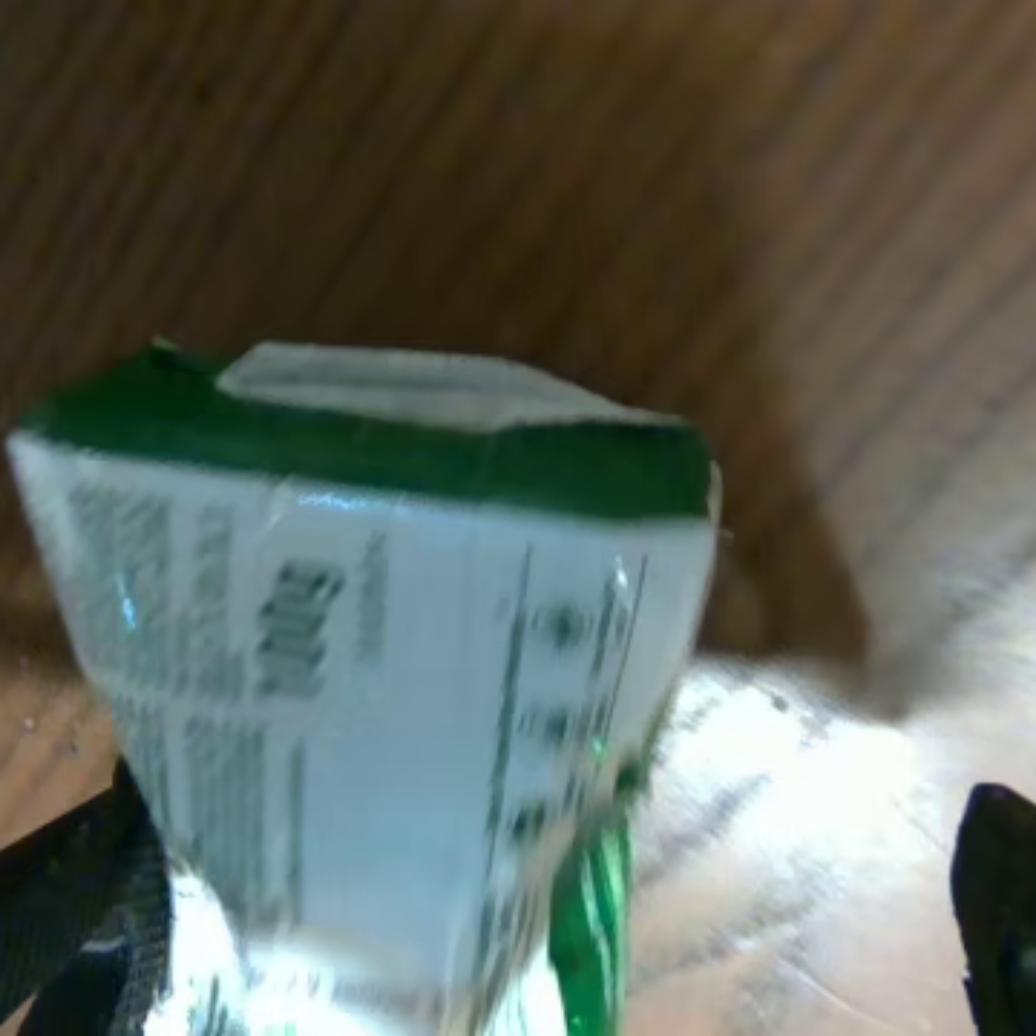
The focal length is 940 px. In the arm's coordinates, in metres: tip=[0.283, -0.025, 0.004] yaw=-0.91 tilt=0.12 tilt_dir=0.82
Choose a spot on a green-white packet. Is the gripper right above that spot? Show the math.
Green-white packet: at (378, 542)
Spot straight below the gripper: (566, 752)
Offset right in the picture ≈ -0.013 m
Offset up in the picture ≈ 0.040 m
Picture right, in the arm's axes = (cos(yaw), sin(yaw)) = (cos(-0.91), sin(-0.91)) = (0.614, -0.790)
Picture up, in the arm's axes = (-sin(yaw), cos(yaw)) = (0.790, 0.614)
Move = offset right × picture right + offset up × picture up = -0.013 × (0.614, -0.790) + 0.040 × (0.790, 0.614) = (0.024, 0.035) m
Goal = tip + move = (0.283, -0.025) + (0.024, 0.035) = (0.307, 0.010) m
Length of the move = √(0.024² + 0.035²) = 0.042 m
Lined up (within 0.02 m)? 0.042 ≥ 0.02, so no
